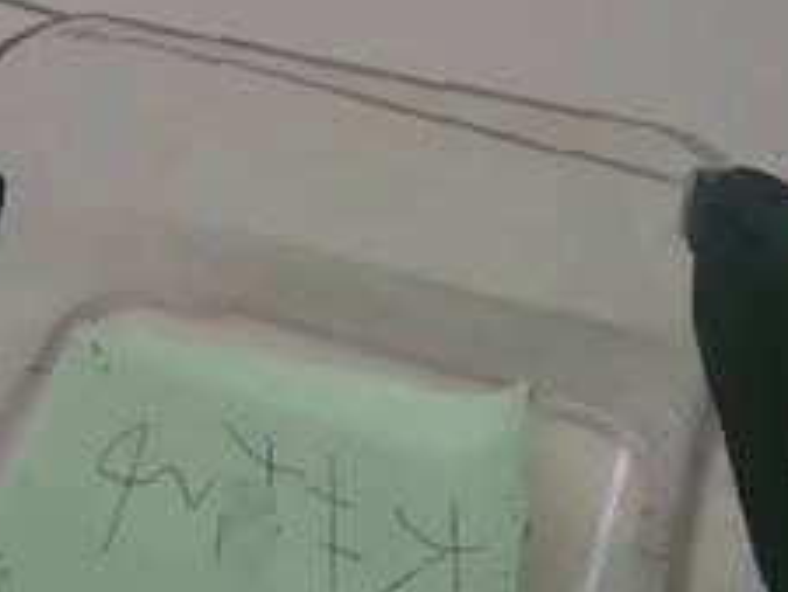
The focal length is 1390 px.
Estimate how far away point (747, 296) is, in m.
0.088
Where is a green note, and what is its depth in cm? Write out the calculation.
Pixel: (208, 506)
Opposite edges: (4, 489), (516, 567)
Size in pixels = sqrt((516 - 4)^2 + (567 - 489)^2) = 518 px
Physical size ≈ 8.4 cm
Depth = focal length * physical size / size in pixels = 1390 * 8.4 / 518 = 22.5 cm
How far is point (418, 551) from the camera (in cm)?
21.7
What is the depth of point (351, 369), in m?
0.252
